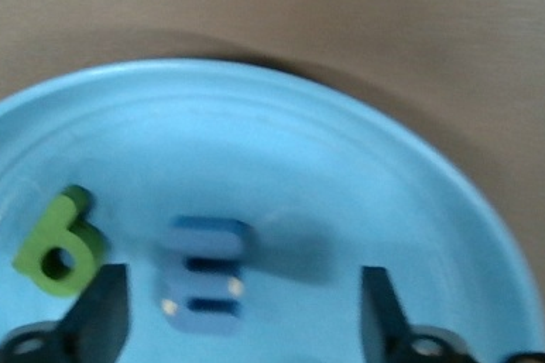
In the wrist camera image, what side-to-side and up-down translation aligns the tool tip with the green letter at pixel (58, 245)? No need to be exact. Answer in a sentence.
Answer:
Pointing the fingers straight at the green letter at pixel (58, 245) calls for a shift of 56 millimeters left and 18 millimeters up.
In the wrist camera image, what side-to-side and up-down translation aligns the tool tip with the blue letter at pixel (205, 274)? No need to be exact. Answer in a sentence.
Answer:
Pointing the fingers straight at the blue letter at pixel (205, 274) calls for a shift of 11 millimeters left and 9 millimeters up.
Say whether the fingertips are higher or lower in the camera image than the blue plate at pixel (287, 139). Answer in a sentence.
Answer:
In the camera image, the fingertips appear lower than the blue plate at pixel (287, 139).
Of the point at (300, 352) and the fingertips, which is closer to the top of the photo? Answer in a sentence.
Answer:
The fingertips are closer to the top edge than the point at (300, 352).
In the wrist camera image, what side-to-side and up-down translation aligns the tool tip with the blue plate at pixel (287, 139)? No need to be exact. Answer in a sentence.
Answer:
Pointing the fingers straight at the blue plate at pixel (287, 139) calls for a shift of 13 millimeters right and 52 millimeters up.
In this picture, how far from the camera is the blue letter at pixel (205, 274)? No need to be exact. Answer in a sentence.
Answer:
Relative to the camera, the blue letter at pixel (205, 274) sits at a depth of 167 millimeters.
